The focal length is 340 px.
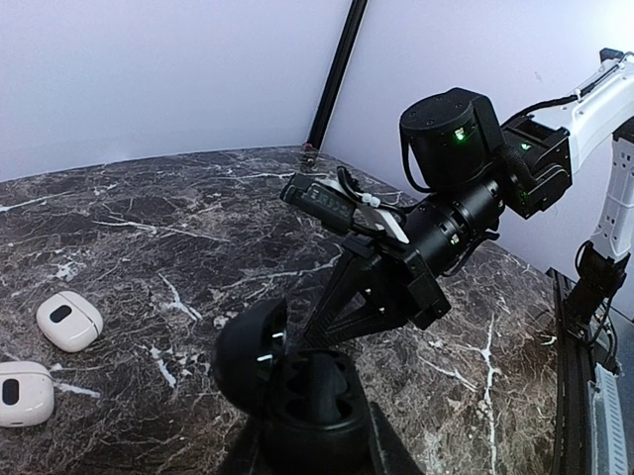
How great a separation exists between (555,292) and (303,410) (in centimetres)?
69.8

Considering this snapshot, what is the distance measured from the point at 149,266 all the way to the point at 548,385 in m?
0.468

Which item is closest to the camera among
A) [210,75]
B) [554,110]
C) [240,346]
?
[240,346]

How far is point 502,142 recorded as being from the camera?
239mm

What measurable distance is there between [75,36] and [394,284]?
1.746 ft

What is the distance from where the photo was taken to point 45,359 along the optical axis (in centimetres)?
18.5

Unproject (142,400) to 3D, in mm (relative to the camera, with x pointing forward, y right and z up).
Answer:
(193, -113, -109)

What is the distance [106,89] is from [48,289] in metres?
0.362

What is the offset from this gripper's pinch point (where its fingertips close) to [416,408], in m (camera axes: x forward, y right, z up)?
(0.161, 0.088, -0.089)

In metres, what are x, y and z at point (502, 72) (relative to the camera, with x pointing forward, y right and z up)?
(0.632, 0.448, 0.385)

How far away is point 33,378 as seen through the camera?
15.0 centimetres

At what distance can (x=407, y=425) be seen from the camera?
0.236 m

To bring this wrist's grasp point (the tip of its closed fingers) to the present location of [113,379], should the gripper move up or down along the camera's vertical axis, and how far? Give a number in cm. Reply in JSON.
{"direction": "down", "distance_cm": 4.4}

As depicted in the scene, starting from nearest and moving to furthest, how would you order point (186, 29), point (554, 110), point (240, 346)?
point (240, 346), point (554, 110), point (186, 29)

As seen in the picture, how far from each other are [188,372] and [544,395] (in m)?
0.370

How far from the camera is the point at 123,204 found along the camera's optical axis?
1.283 ft

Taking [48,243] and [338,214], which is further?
[48,243]

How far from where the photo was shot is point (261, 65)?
0.675 m

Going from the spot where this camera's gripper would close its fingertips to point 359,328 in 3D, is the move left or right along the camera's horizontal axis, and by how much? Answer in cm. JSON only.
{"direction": "right", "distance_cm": 3.8}

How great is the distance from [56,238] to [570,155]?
51.7 centimetres

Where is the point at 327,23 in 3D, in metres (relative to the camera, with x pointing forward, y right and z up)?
(0.750, 0.047, 0.553)

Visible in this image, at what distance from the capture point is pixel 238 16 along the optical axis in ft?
1.823

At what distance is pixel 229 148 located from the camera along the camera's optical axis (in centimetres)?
73.6

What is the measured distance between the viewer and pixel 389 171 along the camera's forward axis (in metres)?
0.874

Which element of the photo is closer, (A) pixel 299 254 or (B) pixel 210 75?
(A) pixel 299 254

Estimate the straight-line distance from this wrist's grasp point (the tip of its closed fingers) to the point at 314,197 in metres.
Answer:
0.163
